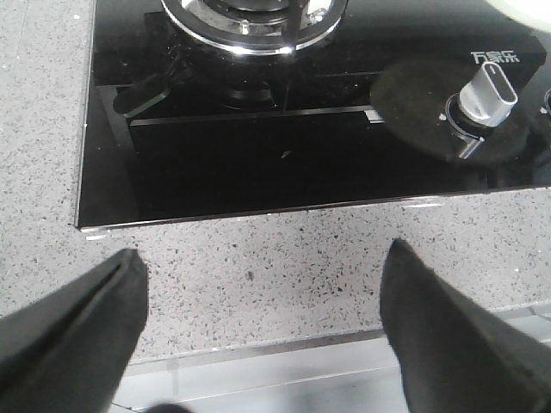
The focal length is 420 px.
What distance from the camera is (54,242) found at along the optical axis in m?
0.274

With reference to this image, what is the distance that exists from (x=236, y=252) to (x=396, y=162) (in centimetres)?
14.2

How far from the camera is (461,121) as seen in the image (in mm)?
343

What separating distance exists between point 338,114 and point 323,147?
0.122 ft

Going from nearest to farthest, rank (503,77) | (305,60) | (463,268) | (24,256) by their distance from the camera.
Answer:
(24,256) < (463,268) < (503,77) < (305,60)

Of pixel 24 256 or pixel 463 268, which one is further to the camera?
pixel 463 268

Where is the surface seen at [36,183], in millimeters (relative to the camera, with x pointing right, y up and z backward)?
(-166, 3, -295)

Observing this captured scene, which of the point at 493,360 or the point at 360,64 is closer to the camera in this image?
the point at 493,360

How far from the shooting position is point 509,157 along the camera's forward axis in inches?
13.25

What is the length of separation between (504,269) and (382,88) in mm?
172

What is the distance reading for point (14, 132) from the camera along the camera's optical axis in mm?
315

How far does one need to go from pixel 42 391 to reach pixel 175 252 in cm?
21.3

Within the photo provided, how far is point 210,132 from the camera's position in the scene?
326 millimetres

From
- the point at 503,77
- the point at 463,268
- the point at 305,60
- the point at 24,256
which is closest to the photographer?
the point at 24,256

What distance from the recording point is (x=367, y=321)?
266 millimetres

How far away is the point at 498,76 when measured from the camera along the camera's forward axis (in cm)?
33.2

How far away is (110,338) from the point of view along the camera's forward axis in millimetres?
89

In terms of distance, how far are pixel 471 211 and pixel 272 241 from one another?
0.149m

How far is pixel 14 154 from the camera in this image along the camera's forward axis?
305 millimetres

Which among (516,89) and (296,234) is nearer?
(296,234)

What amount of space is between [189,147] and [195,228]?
66 millimetres

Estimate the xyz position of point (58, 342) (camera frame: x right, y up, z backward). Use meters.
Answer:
(-0.036, -0.026, -0.071)

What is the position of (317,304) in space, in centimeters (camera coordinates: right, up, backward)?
(2.6, -7.4, -26.8)
